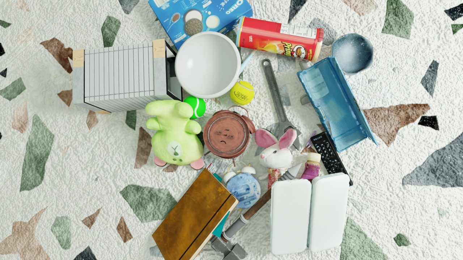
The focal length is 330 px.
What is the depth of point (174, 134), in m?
0.809
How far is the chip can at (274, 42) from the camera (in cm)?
86.9
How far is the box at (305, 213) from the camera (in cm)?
77.1
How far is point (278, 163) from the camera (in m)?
0.792
